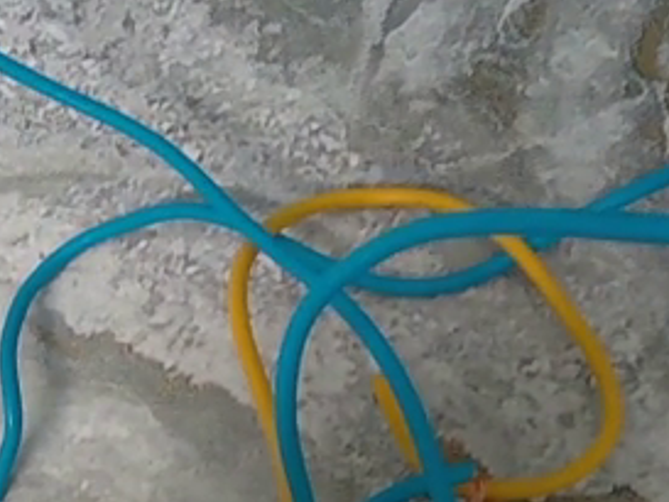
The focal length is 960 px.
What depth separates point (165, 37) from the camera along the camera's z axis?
11.5cm

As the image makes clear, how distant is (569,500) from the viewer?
0.095 meters

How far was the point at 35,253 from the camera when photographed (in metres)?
0.111

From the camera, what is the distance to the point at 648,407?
0.096 meters

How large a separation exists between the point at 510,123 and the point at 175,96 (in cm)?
3.8

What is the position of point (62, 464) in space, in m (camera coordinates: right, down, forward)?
(-0.030, 0.024, 0.105)

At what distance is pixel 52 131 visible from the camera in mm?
114

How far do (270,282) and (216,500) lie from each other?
24 mm

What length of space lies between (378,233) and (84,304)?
34 mm

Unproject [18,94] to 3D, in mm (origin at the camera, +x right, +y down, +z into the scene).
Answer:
(-37, -18, 116)

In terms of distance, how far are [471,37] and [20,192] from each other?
5.5 cm

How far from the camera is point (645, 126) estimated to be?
0.102 meters

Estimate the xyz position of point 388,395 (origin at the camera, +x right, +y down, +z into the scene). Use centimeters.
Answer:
(0.6, 1.5, 10.0)

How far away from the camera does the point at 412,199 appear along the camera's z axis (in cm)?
10.5

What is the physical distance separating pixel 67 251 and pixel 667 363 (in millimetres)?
67

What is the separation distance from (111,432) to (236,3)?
51mm

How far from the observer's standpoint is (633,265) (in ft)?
0.326

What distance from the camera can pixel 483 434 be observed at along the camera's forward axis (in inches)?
3.86
